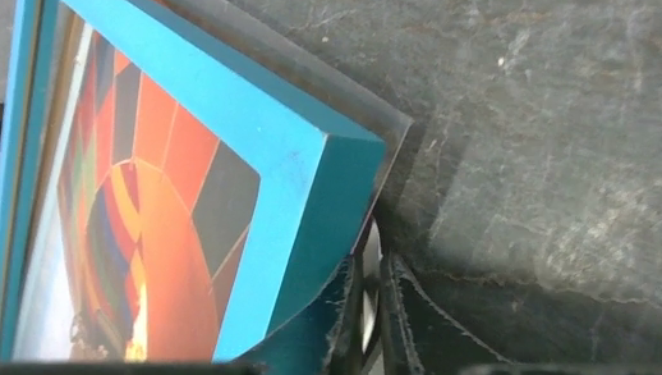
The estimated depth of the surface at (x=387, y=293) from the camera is 11.0 cm.
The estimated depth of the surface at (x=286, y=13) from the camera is 20.1 cm.
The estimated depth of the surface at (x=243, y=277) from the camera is 15.4 cm.
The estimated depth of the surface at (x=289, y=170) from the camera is 14.1 cm.
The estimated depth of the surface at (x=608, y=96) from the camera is 11.0 cm.
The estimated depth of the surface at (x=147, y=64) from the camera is 21.7 cm.
